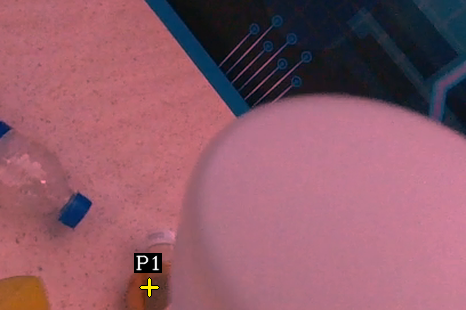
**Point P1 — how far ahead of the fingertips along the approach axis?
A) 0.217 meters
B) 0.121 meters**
A

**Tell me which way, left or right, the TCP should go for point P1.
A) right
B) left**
B

